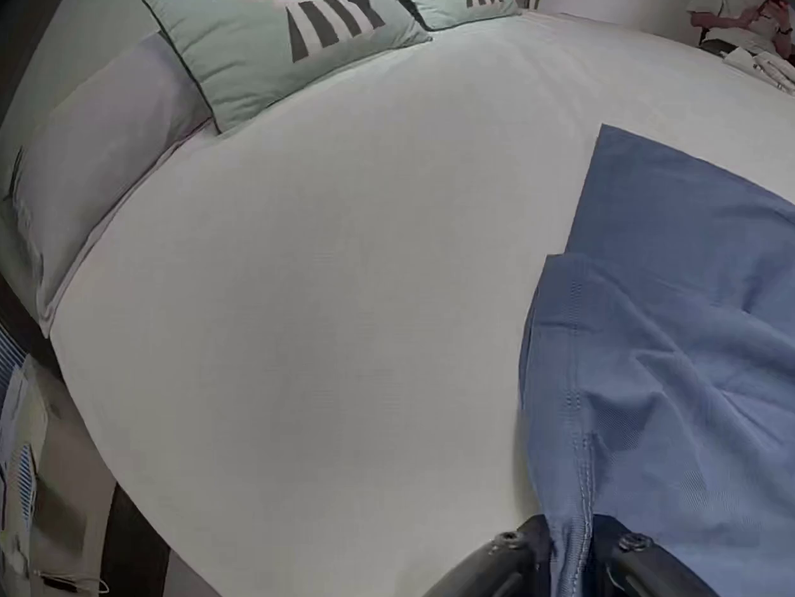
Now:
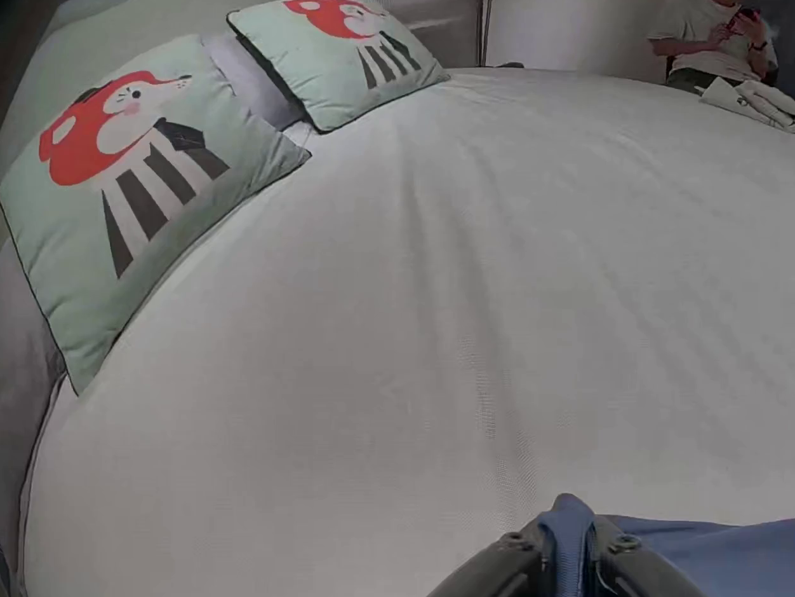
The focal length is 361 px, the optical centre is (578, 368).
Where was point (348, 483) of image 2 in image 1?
[530, 126]
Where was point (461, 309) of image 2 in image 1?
[581, 97]
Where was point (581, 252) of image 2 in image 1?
[640, 96]
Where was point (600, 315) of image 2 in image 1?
[651, 113]
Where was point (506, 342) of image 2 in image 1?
[606, 109]
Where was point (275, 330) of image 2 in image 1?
[461, 89]
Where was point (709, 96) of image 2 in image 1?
[731, 60]
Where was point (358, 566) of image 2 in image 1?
[537, 145]
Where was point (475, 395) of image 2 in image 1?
[594, 117]
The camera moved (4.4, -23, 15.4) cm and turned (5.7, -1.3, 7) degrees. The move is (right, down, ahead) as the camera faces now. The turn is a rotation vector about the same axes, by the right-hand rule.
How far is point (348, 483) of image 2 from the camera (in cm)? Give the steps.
Match in image 1: (530, 126)
Lens distortion: too large to triangulate
Depth by eye ≈ 13.7 cm
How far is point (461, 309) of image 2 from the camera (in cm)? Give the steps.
Match in image 1: (581, 97)
Lens distortion: too large to triangulate
Depth by eye ≈ 20.2 cm
